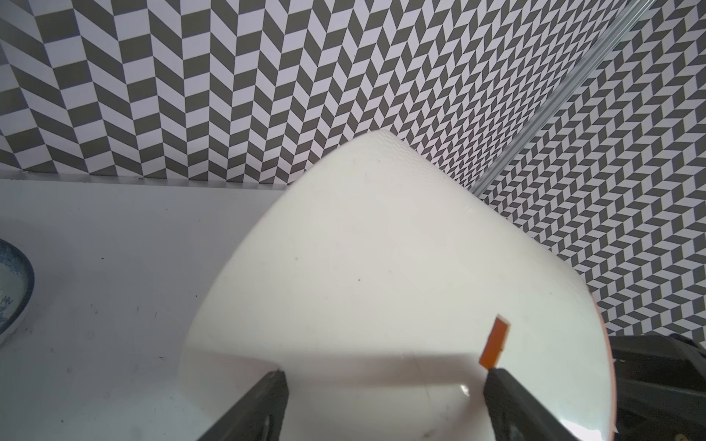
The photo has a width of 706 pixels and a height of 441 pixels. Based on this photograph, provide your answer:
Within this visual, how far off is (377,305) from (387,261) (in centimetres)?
1.7

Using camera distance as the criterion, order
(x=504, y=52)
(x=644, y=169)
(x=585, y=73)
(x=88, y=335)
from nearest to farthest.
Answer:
(x=88, y=335)
(x=504, y=52)
(x=644, y=169)
(x=585, y=73)

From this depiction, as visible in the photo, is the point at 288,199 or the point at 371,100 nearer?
the point at 288,199

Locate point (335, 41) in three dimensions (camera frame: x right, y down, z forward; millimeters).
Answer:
(-50, -247, 337)

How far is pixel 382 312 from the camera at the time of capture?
95 mm

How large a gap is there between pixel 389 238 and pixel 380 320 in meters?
0.031

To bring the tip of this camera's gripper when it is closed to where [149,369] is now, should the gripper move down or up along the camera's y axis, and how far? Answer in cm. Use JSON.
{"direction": "down", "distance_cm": 6.5}

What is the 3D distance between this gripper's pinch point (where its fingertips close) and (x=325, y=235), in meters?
0.053

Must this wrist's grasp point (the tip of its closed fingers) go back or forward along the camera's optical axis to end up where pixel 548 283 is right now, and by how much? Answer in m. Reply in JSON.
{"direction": "forward", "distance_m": 0.030}

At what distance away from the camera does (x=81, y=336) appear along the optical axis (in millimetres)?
219

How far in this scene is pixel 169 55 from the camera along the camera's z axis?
270mm

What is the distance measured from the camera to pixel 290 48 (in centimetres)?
31.9

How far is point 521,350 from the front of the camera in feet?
0.336

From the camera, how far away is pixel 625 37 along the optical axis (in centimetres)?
56.3

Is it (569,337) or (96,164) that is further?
(96,164)

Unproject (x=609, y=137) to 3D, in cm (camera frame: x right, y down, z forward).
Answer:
(57.9, -22.6, 60.4)

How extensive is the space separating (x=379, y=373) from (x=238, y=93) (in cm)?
37.3

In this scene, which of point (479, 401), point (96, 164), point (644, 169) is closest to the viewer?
point (479, 401)

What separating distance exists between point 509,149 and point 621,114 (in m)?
0.248

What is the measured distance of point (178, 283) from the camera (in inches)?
11.00

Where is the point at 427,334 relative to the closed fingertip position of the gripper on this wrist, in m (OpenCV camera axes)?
(0.021, -0.014, 0.000)

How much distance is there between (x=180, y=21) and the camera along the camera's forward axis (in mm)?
255

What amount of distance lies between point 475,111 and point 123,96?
2.039 ft

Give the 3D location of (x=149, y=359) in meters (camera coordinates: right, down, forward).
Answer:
(-0.209, 0.109, 0.230)

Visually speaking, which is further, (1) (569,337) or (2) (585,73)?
(2) (585,73)

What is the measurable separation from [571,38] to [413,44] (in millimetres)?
419

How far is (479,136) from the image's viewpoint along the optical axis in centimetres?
66.8
